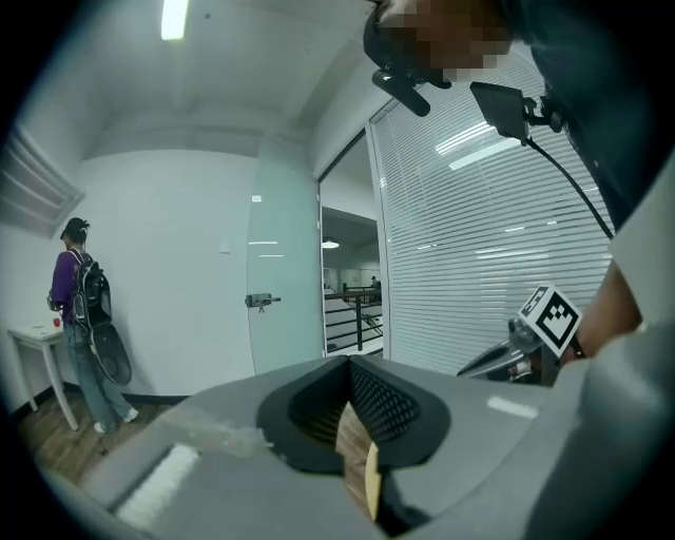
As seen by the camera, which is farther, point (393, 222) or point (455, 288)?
point (393, 222)

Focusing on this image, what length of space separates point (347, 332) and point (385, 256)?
1.58 meters

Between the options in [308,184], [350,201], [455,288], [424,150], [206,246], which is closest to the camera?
[455,288]

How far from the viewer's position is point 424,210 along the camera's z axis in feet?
2.32

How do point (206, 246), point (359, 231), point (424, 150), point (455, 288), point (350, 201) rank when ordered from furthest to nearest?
point (359, 231)
point (350, 201)
point (206, 246)
point (424, 150)
point (455, 288)

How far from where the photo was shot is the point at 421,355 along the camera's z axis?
70.1 centimetres

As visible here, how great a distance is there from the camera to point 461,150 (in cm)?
51.7

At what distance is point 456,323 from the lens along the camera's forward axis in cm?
58.1

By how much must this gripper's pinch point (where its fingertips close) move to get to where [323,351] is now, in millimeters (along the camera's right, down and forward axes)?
(-190, 793, 1461)

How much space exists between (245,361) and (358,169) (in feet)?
9.69

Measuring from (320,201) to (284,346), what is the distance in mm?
1497

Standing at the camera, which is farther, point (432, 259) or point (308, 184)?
point (308, 184)

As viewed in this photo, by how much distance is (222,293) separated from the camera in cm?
120.4

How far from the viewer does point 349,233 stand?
3199 millimetres

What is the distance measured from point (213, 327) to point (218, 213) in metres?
1.03

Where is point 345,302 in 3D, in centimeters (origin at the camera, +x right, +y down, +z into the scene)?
(7.0, 43.4, 223.1)

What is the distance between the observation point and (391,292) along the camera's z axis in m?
0.86

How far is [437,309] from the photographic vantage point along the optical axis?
657 millimetres

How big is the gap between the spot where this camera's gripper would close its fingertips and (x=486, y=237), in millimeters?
700

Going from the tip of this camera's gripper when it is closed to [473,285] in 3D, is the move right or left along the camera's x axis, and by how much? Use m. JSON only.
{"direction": "right", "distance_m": 0.526}

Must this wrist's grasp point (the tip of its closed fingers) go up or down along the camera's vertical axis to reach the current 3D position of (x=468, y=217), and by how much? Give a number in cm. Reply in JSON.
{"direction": "up", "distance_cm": 27.8}

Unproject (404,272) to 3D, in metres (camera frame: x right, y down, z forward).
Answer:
(0.337, 0.005, 0.805)

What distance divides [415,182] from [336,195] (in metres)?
1.53

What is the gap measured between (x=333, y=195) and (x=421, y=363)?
6.863ft

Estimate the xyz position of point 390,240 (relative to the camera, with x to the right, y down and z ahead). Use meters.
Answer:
(0.287, -0.176, 0.877)

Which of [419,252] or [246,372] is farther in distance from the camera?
[246,372]

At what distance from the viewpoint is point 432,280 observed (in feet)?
2.23
